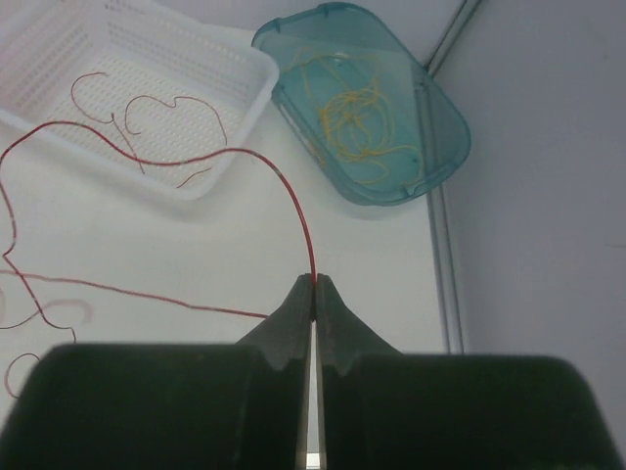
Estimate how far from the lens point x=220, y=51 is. 58.0 cm
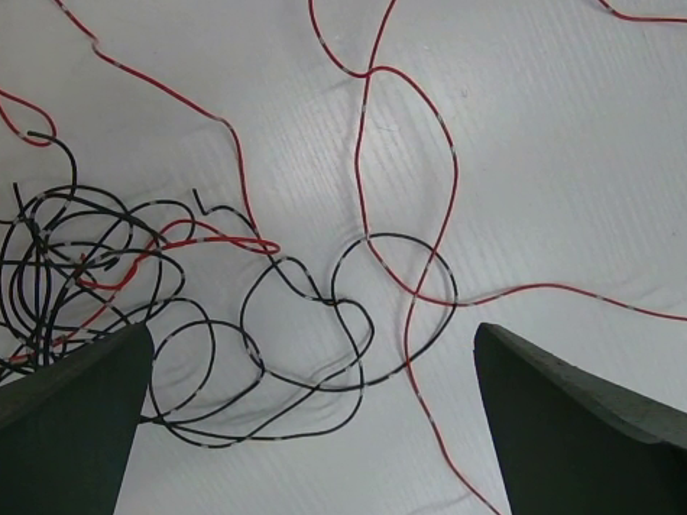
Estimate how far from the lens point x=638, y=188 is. 27.3 cm
